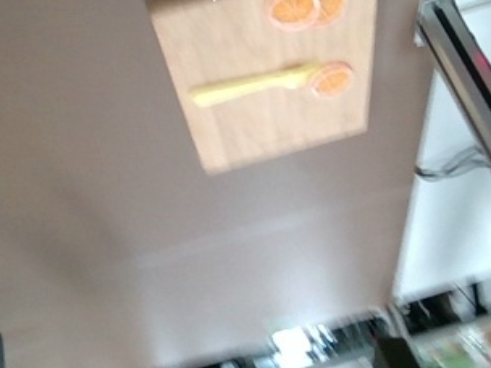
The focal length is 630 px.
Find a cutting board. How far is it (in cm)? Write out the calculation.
Location: (217, 41)
Edges: (175, 88), (373, 35)
Size in the image = √((373 − 175)² + (88 − 35)²) = 205 px
Real size ≈ 23.9 cm
Distance = focal length × real size ÷ size in the image = 630 × 23.9 ÷ 205 = 73.4 cm
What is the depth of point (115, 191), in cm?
91.4
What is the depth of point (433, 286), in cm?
174.2
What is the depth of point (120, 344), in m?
1.503
